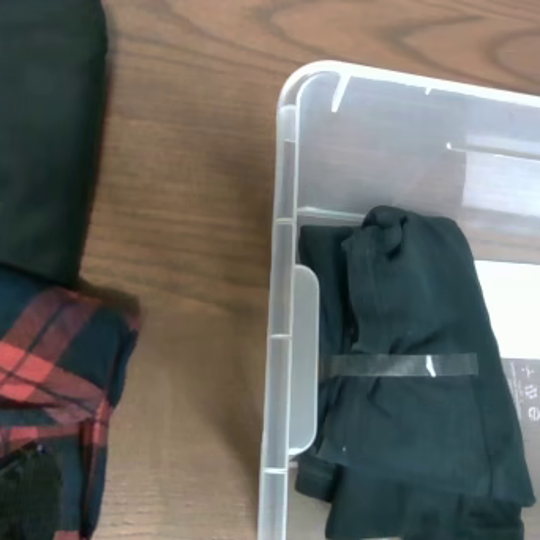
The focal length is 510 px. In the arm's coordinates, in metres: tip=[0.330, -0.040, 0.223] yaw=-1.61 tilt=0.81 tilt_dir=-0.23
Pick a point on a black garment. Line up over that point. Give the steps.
Black garment: at (414, 458)
Where the gripper would land: (216, 462)
Gap right in the picture ≈ 0.108 m
Gap up in the picture ≈ 0.003 m
Picture right, in the arm's axes = (cos(yaw), sin(yaw)) = (cos(-1.61), sin(-1.61)) = (-0.039, -0.999)
Picture up, in the arm's axes = (-sin(yaw), cos(yaw)) = (0.999, -0.039)
Move = gap right · picture right + gap up · picture up = 0.108 · (-0.039, -0.999) + 0.003 · (0.999, -0.039) = (-0.001, -0.108) m
Target = tip + move = (0.330, -0.040) + (-0.001, -0.108) = (0.329, -0.148) m
Length of the move = √((-0.001)² + (-0.108)²) = 0.108 m
Lined up already (within 0.02 m)? 0.108 ≥ 0.02, so no
